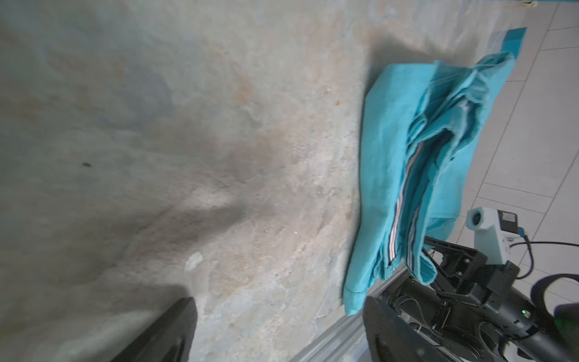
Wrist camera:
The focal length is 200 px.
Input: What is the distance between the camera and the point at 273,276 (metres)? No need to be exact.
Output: Approximately 0.14 m
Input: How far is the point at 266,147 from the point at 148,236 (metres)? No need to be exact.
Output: Approximately 0.06 m
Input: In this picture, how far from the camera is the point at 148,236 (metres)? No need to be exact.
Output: Approximately 0.08 m
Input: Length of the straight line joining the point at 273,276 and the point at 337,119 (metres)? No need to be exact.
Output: Approximately 0.11 m
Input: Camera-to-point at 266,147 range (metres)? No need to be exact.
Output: Approximately 0.10 m
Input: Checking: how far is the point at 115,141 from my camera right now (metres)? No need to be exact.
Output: Approximately 0.06 m
